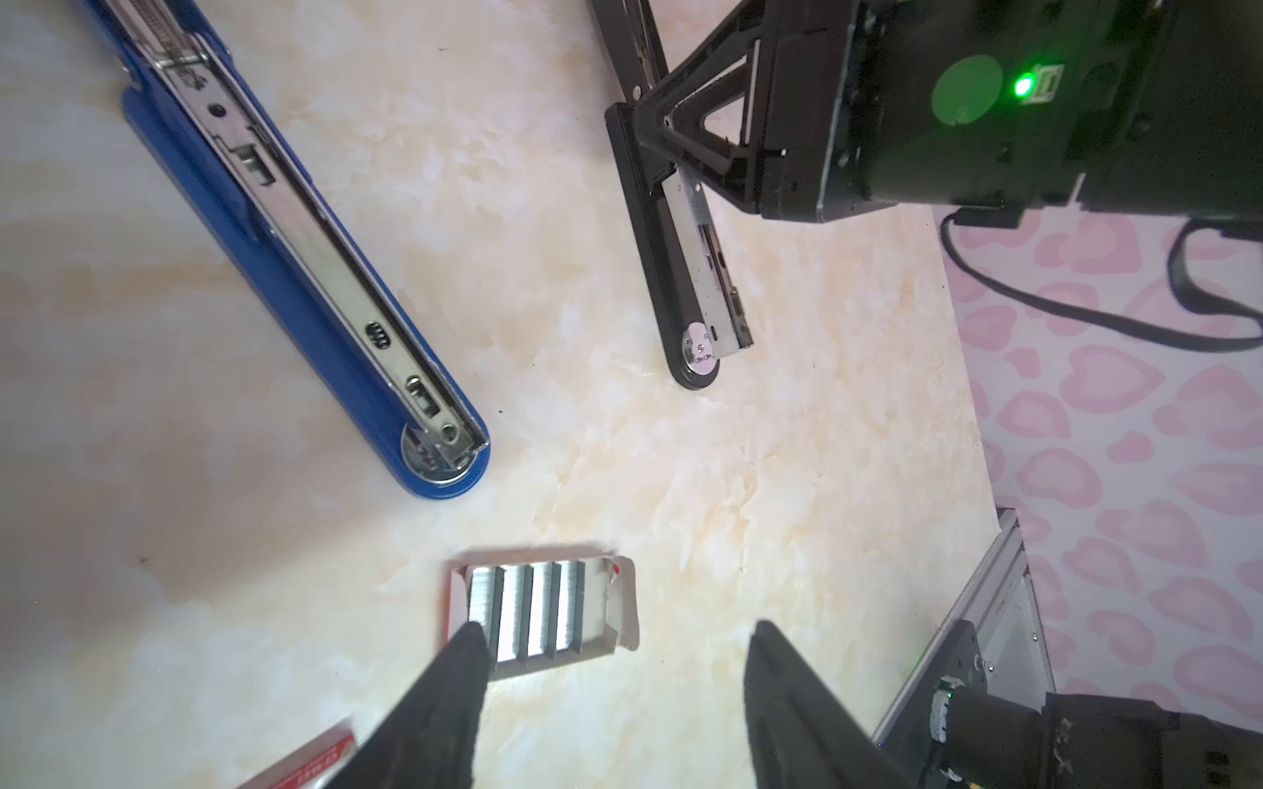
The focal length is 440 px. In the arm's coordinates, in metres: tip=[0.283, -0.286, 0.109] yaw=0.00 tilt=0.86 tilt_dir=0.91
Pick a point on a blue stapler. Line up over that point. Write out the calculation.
Blue stapler: pixel (199, 119)
Where the gripper would land: (462, 571)
Error right in the image ≈ -0.088 m
Error up in the image ≈ 0.127 m
Image right, in the arm's axes = (cos(yaw), sin(yaw)) = (cos(0.00), sin(0.00)) = (1.000, 0.000)
Image up, in the arm's axes = (-sin(yaw), cos(yaw)) = (0.000, 1.000)
Move = error right × image right + error up × image up = -0.088 × (1.000, 0.000) + 0.127 × (0.000, 1.000) = (-0.088, 0.127) m
Goal = tip + move = (0.283, -0.286) + (-0.088, 0.127) = (0.195, -0.159) m
Length of the move = √((-0.088)² + 0.127²) = 0.155 m
Lined up to begin with (within 0.02 m)? 0.155 ≥ 0.02, so no
